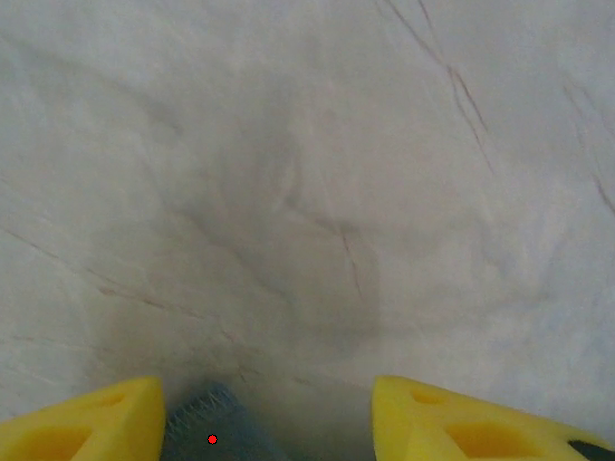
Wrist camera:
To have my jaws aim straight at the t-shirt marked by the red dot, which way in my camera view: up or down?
Down.
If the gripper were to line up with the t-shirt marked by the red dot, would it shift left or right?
Left.
